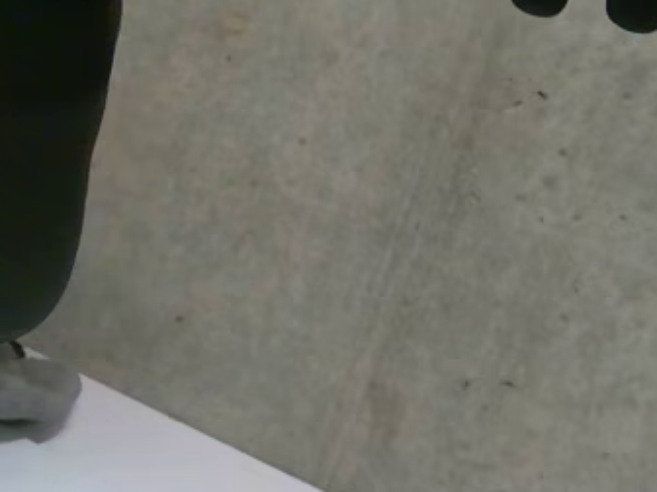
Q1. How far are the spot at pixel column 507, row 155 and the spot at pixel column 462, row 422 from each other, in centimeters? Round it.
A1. The vector from the spot at pixel column 507, row 155 to the spot at pixel column 462, row 422 has a length of 25cm.

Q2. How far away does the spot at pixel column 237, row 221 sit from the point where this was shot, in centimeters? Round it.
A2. The camera is separated from the spot at pixel column 237, row 221 by 81cm.

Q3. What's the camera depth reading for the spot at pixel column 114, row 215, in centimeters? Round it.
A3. The camera sees the spot at pixel column 114, row 215 at a depth of 87cm.

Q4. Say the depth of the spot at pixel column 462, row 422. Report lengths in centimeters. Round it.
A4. The distance between the lens and the spot at pixel column 462, row 422 is 70cm.

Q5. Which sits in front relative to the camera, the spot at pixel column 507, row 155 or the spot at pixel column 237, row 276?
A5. Of the spot at pixel column 507, row 155 and the spot at pixel column 237, row 276, the camera is closer to the spot at pixel column 507, row 155.

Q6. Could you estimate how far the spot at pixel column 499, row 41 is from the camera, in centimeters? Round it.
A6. Along the camera's viewing axis, the spot at pixel column 499, row 41 is 70cm out.

